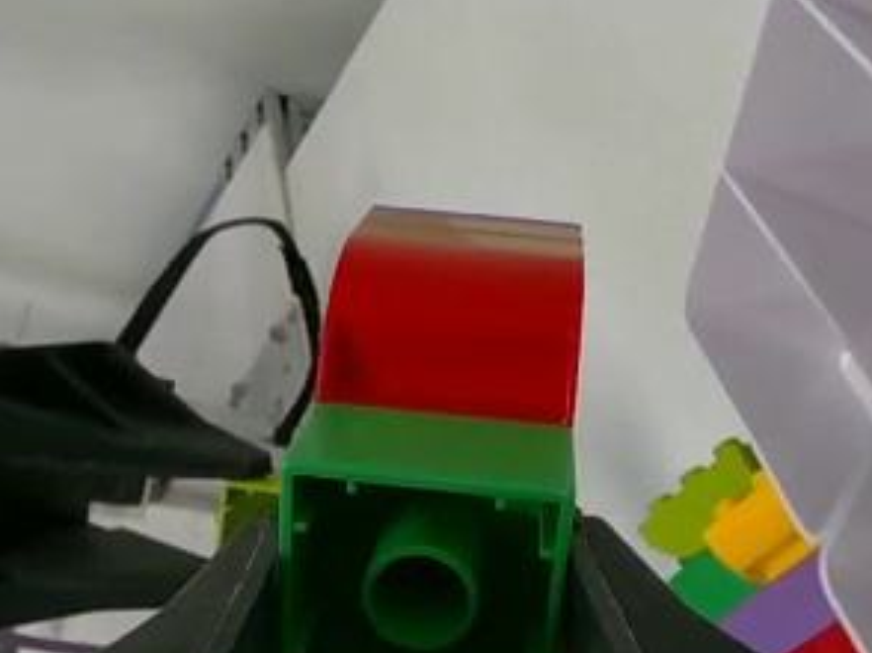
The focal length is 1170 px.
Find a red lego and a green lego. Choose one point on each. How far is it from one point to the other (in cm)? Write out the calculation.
Red lego: at (455, 319), depth ≈ 14.4 cm
Green lego: at (428, 526), depth ≈ 12.7 cm
Gap across the image ≈ 2.4 cm
Depth gap = 14.4 − 12.7 = 1.7 cm
Distance = √(gap across the image² + depth gap²) = √(2.4² + 1.7²) = 2.9 cm
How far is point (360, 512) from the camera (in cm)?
13.2
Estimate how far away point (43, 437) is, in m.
0.31
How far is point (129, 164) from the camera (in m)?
0.96
